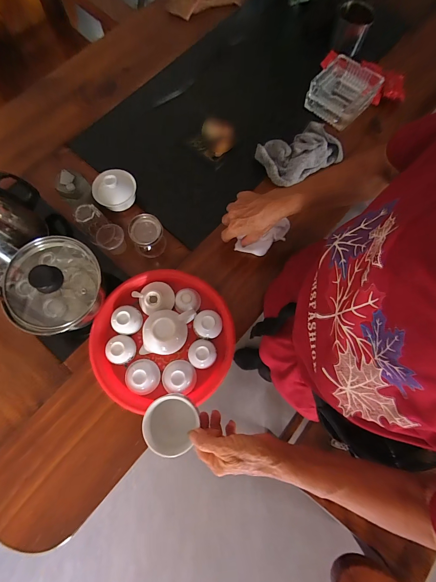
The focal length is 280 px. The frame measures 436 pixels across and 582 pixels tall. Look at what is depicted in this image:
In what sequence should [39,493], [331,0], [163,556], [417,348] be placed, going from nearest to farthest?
[417,348] < [39,493] < [331,0] < [163,556]

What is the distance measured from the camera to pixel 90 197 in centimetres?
54.8

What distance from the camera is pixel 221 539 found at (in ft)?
3.472

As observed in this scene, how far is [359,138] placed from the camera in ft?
2.181

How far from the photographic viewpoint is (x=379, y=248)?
0.254 metres

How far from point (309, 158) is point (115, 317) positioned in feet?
1.703

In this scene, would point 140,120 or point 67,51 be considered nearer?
point 140,120

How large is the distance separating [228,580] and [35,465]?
3.410 feet

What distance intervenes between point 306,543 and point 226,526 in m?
0.322

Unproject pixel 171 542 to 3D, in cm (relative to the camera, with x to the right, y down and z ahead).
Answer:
(-17.2, 93.4, 103.7)

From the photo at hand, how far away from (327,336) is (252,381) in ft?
3.346

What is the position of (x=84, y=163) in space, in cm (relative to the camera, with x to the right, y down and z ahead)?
(-29.0, -27.7, 60.4)

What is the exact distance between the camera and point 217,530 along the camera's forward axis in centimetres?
105.9

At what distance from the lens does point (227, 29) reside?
0.771m

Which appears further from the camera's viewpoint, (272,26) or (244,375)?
(244,375)

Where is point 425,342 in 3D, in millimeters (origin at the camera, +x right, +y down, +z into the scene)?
(160, 40, 215)

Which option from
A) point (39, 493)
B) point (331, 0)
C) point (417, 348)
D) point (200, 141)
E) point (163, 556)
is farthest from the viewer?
point (163, 556)

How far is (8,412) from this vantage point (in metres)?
0.494

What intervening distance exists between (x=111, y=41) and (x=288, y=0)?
51.0cm

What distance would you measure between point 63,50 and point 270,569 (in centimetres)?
215.3

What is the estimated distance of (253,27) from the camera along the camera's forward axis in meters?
0.794

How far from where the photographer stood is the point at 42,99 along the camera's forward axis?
0.661 meters

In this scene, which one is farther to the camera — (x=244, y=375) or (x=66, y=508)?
(x=244, y=375)
